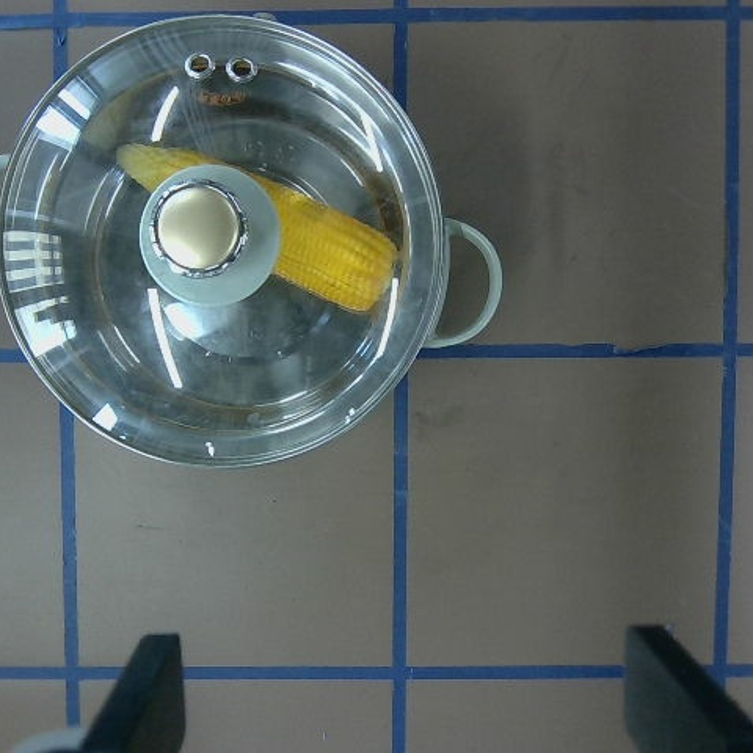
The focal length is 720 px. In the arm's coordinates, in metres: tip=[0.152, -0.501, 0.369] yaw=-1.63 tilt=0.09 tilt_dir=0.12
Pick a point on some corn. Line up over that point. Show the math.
Corn: at (334, 258)
Going straight down, the gripper lands at: (371, 453)
Gap right in the image: about -0.021 m
Gap up in the image: about 0.127 m
Image right, in the arm's axes = (cos(yaw), sin(yaw)) = (cos(-1.63), sin(-1.63)) = (-0.059, -0.998)
Image up, in the arm's axes = (-sin(yaw), cos(yaw)) = (0.998, -0.059)
Move = gap right * image right + gap up * image up = -0.021 * (-0.059, -0.998) + 0.127 * (0.998, -0.059) = (0.128, 0.013) m
Goal = tip + move = (0.152, -0.501) + (0.128, 0.013) = (0.280, -0.488) m
Length of the move = sqrt(0.128^2 + 0.013^2) = 0.129 m
Lined up before the move (within 0.02 m)? 0.129 >= 0.02, so no
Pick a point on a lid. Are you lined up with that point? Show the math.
Lid: at (220, 243)
Going straight down, the gripper lands at: (371, 453)
Gap right in the image: about -0.070 m
Gap up in the image: about 0.119 m
Image right, in the arm's axes = (cos(yaw), sin(yaw)) = (cos(-1.63), sin(-1.63)) = (-0.059, -0.998)
Image up, in the arm's axes = (-sin(yaw), cos(yaw)) = (0.998, -0.059)
Move = gap right * image right + gap up * image up = -0.070 * (-0.059, -0.998) + 0.119 * (0.998, -0.059) = (0.123, 0.063) m
Goal = tip + move = (0.152, -0.501) + (0.123, 0.063) = (0.275, -0.438) m
Length of the move = sqrt(0.123^2 + 0.063^2) = 0.138 m
Lined up (within 0.02 m)? 0.138 >= 0.02, so no
